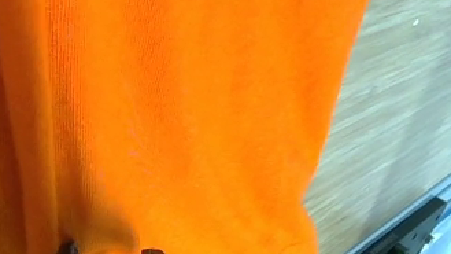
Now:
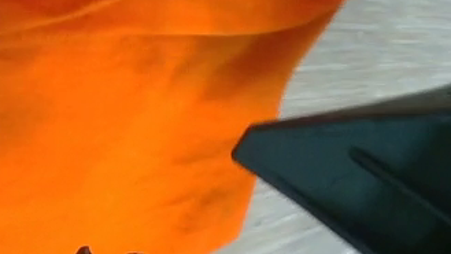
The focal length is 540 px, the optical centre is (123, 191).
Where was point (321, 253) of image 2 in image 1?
out of view
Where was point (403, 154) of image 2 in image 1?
out of view
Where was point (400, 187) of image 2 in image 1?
out of view
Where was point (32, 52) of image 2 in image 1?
out of view
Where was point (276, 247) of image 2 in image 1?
out of view
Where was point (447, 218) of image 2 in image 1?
out of view
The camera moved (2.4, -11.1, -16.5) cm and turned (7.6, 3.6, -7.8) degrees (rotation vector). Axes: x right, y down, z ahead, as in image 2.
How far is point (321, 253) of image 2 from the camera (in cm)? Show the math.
In image 1: out of view, so can't triangulate
Estimated depth ≈ 45.4 cm
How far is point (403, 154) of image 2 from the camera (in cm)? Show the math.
In image 1: out of view, so can't triangulate
Estimated depth ≈ 16.1 cm
